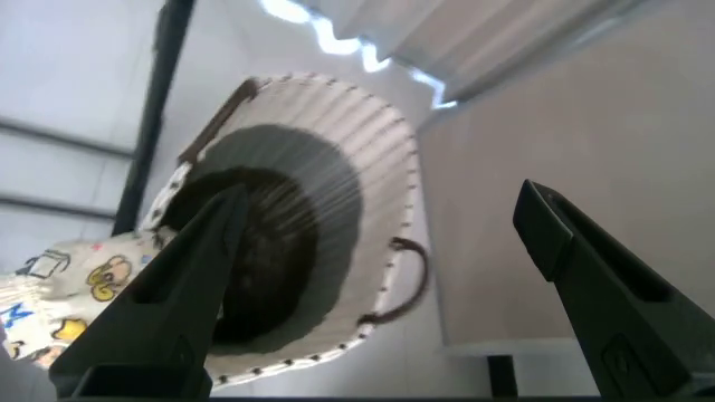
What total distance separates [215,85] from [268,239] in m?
0.438

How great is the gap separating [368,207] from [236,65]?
614 millimetres

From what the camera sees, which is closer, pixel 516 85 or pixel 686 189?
pixel 686 189

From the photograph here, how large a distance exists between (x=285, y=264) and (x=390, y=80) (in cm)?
86.4

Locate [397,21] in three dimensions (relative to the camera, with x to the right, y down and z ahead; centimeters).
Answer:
(14.5, -59.7, 121.0)

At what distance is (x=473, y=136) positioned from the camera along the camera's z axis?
1.215 meters

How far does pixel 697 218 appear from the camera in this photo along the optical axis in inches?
29.50

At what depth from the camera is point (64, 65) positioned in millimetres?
758

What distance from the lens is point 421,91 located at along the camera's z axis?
4.849 ft

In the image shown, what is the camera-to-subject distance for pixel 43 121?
708 mm

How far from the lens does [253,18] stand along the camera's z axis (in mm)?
1083

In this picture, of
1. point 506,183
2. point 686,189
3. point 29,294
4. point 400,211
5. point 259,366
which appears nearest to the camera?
point 29,294

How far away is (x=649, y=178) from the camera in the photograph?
825 millimetres

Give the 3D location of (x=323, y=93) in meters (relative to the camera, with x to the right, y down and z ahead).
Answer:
(-0.049, -0.170, 0.581)

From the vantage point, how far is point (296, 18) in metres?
1.187

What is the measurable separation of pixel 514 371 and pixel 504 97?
34.54 inches

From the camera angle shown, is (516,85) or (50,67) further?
(516,85)

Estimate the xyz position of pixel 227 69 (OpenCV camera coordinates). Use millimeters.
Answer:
(-348, -355, 986)

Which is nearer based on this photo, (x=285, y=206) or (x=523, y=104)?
(x=285, y=206)

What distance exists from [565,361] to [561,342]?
216mm

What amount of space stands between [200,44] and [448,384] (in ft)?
3.992

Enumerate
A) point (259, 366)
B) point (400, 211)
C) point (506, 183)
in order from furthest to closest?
point (506, 183), point (400, 211), point (259, 366)

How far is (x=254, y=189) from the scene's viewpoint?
32.42 inches
